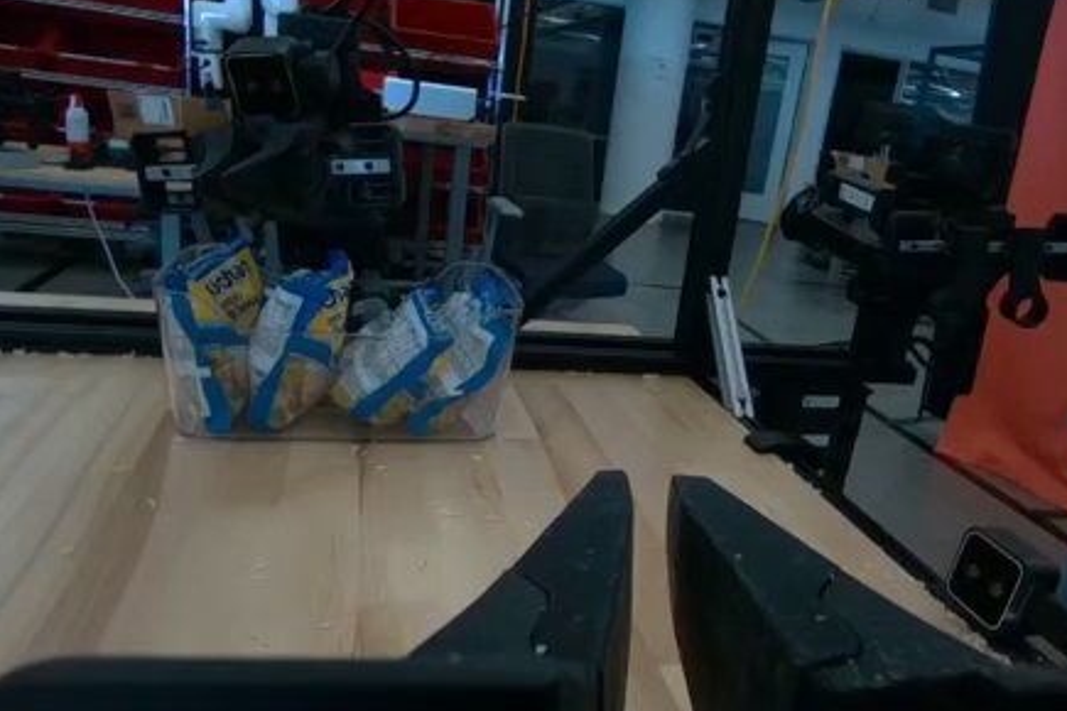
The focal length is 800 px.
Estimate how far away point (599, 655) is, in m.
0.061
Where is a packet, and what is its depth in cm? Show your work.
Location: (298, 342)
Opposite edges: (257, 329), (340, 349)
Apparent span = √((340 - 257)² + (349 - 329)²) = 85 px
Actual span ≈ 5.7 cm
Distance = focal length · actual span / apparent span = 800 · 5.7 / 85 = 53.6 cm
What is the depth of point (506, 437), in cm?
62.6
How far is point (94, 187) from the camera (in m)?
2.482
